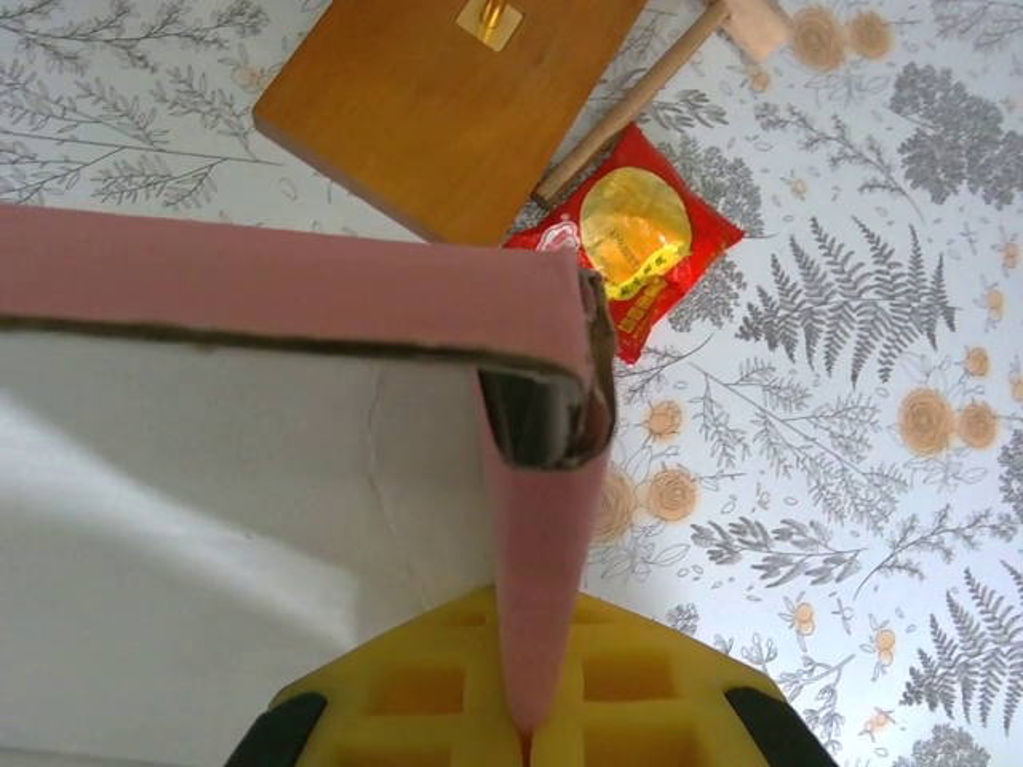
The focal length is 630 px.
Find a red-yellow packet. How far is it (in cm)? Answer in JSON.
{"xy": [633, 222], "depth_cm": 30.6}
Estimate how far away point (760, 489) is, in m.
0.338
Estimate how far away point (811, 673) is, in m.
0.338
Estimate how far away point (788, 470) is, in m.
0.343
